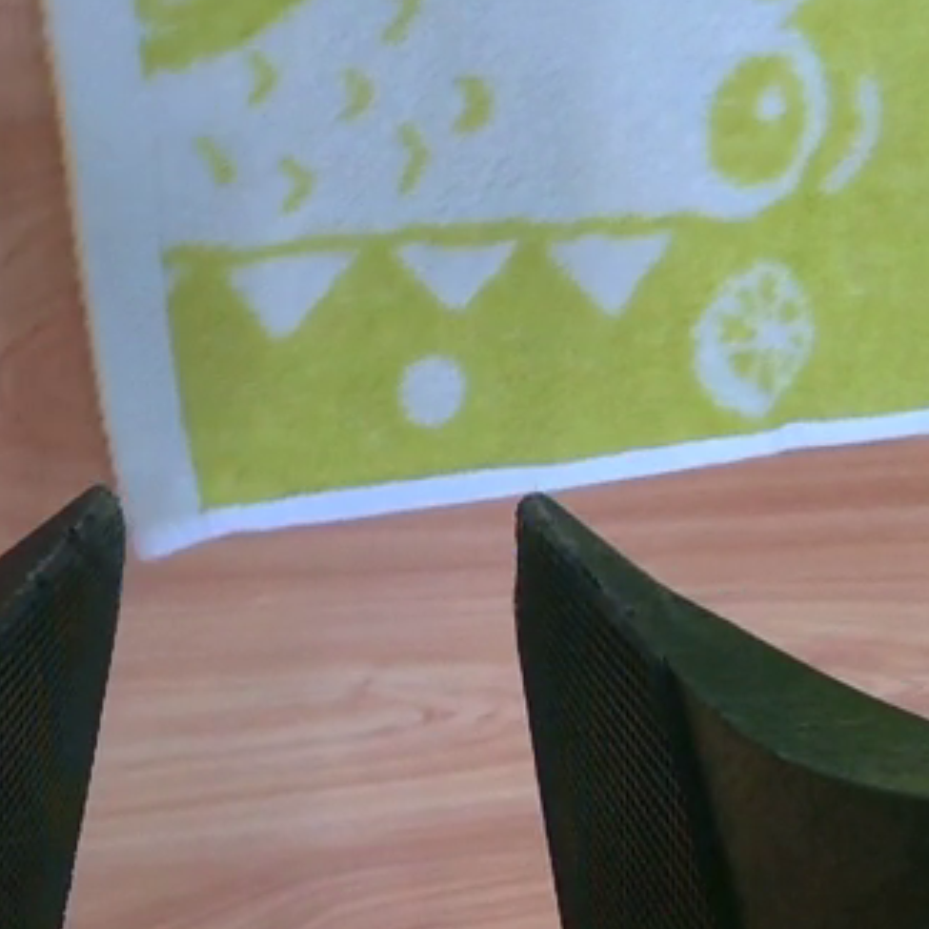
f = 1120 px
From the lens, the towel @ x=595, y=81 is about 21 cm away.
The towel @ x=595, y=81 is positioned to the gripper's right.
